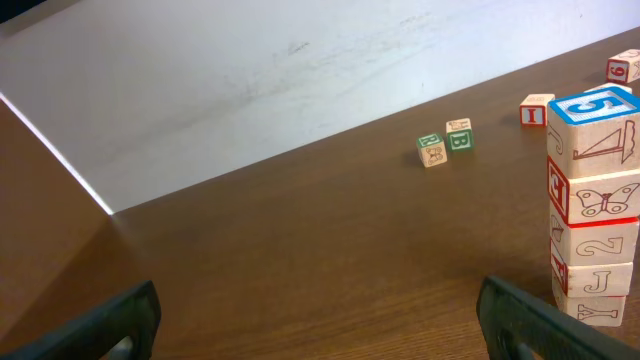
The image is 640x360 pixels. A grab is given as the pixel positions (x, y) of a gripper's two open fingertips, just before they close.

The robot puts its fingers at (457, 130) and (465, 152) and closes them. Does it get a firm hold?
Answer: Yes

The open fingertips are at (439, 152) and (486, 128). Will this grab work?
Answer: No

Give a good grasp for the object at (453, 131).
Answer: [[443, 136], [475, 147]]

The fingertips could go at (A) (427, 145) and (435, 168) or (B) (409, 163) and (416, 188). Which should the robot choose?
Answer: A

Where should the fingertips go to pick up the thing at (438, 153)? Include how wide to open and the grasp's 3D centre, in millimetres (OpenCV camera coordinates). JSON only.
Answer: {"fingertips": [[413, 160], [452, 150]], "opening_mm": 51, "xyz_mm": [148, -33, 429]}

